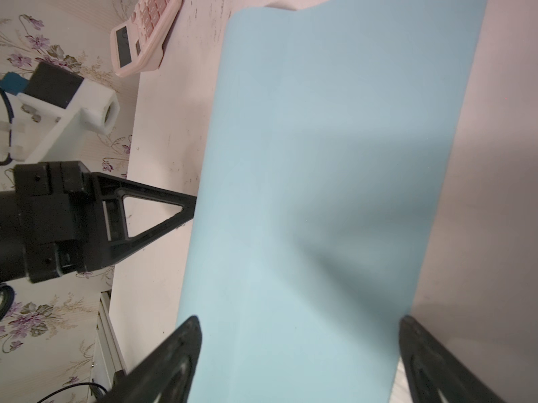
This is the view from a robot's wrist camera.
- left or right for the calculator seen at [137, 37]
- left
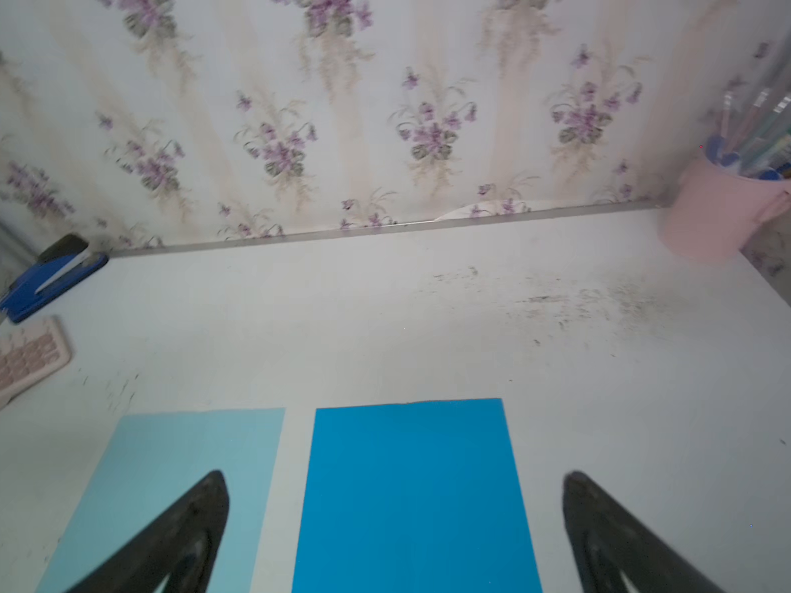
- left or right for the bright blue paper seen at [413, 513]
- right
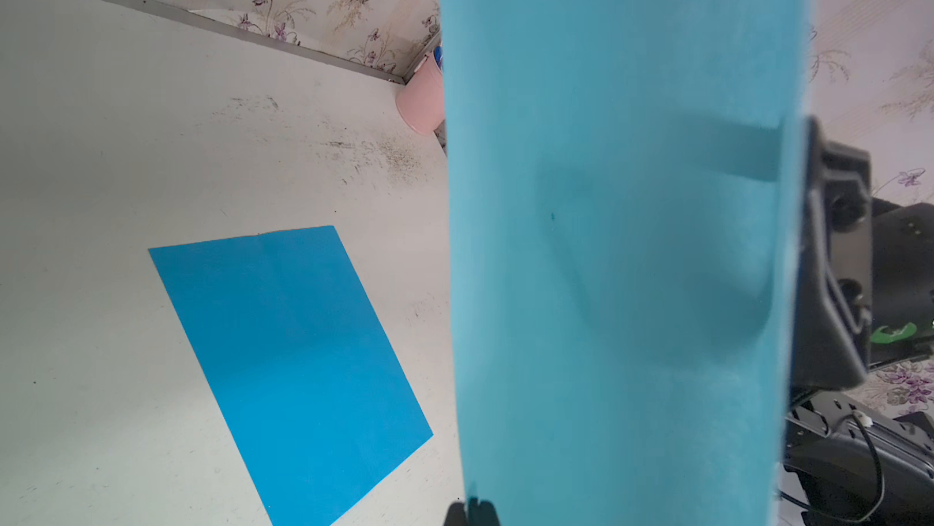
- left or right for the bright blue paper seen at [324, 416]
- left
